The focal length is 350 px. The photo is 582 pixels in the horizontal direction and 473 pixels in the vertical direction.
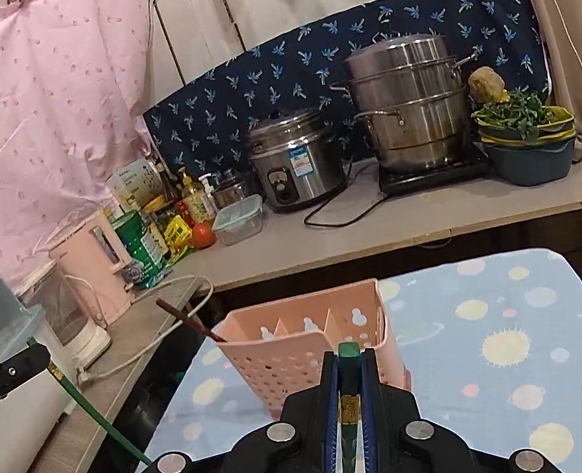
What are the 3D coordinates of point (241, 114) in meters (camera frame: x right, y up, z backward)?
(-0.187, 0.439, -1.225)

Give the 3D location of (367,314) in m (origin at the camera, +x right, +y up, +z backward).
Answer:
(0.083, -0.085, -0.375)

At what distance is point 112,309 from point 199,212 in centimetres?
48.9

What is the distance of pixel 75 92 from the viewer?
0.976 meters

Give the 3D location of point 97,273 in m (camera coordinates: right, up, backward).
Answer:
(-0.485, -0.076, -0.780)

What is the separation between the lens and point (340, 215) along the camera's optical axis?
0.873 meters

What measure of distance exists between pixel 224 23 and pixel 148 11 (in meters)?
0.363

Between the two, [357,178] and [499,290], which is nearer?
[499,290]

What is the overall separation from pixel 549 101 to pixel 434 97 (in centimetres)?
46.8

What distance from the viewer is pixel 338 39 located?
1.017 meters

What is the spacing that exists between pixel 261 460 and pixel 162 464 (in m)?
0.023

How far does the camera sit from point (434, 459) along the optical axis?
59 mm

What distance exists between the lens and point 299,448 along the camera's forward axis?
71 millimetres

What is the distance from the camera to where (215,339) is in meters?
0.381

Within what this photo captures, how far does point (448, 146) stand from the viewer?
30.30 inches

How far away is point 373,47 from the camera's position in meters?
0.726

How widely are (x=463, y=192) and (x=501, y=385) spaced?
1.709 ft

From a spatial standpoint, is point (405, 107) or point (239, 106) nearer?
point (405, 107)

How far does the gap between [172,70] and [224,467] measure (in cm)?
151.5

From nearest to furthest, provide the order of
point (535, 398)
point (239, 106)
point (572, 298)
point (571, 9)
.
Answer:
point (535, 398), point (572, 298), point (571, 9), point (239, 106)

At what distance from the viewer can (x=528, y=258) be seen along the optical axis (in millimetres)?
486

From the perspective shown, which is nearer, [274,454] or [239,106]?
[274,454]

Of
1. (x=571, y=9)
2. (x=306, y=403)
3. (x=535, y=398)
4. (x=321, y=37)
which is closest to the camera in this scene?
(x=306, y=403)
